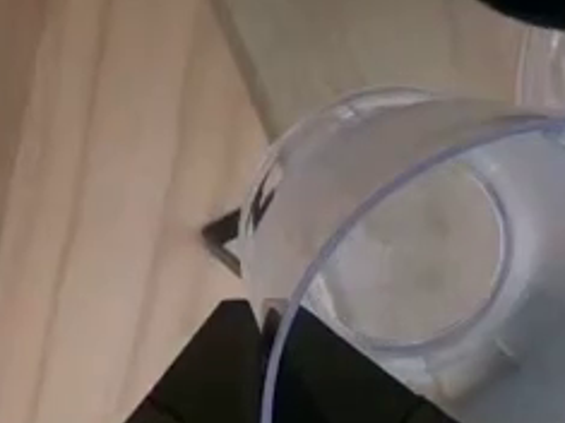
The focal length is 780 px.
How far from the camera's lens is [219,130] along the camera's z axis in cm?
33.7

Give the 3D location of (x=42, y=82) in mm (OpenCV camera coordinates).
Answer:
(-96, -51, 300)

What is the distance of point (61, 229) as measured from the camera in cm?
31.6

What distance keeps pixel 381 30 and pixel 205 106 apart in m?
0.150

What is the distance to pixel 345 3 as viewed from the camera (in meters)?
0.188

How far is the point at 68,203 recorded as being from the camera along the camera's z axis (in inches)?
12.40

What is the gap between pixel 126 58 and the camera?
0.312 metres

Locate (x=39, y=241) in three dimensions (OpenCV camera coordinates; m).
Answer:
(-0.101, 0.012, 0.313)

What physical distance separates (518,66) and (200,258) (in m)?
0.176

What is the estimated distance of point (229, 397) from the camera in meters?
0.076

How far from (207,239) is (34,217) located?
0.077 m

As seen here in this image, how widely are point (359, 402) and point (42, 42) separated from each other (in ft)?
0.844

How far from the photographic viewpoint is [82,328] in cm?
32.9

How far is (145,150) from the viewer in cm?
32.4

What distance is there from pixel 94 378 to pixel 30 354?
3.1 centimetres

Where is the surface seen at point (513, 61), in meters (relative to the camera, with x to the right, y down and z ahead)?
(0.060, -0.040, 0.211)

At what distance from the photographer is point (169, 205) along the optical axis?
33.4 cm
